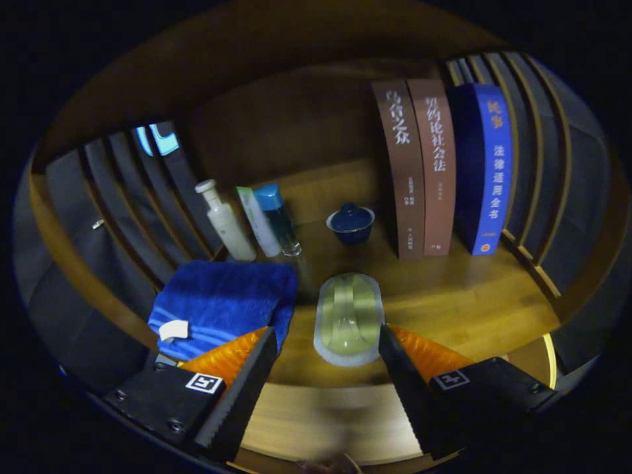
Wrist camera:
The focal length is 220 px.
### depth of the blue towel at (224, 299) relative to the pale oval brush at (349, 320), how much more
Answer in inches. Answer in a sentence.
Relative to the camera, the blue towel at (224, 299) is deeper than the pale oval brush at (349, 320) by 1.8 inches.

### distance camera the wooden countertop at (467, 303)
Answer in inches. Answer in a sentence.
The depth at the wooden countertop at (467, 303) is 7.6 inches.

### distance from camera to point (168, 222)? Answer in inches. Answer in a sentence.
From the viewpoint of this photo, point (168, 222) is 11.7 inches away.

### Depth reading at point (413, 307)? Answer in inches. Answer in a sentence.
The distance from the camera to point (413, 307) is 8.5 inches.

### Need the closer of point (236, 108) and point (245, 170) to the camera. Answer in a sentence.
Of point (236, 108) and point (245, 170), the one in front from the camera's view is point (236, 108).

### Estimate the distance that separates the wooden countertop at (467, 303) and the pale oval brush at (349, 320). Answer in inches. Answer in a sentence.
The distance from the wooden countertop at (467, 303) to the pale oval brush at (349, 320) is 5.7 inches.

### Give me the depth of point (239, 148). Answer in inches. Answer in a sentence.
The z-distance from the camera to point (239, 148) is 14.2 inches.

### Please compare point (354, 175) and point (386, 266) and say which is nearer to the camera. Answer in a sentence.
In the depth comparison of point (354, 175) and point (386, 266), the closer one is point (386, 266).

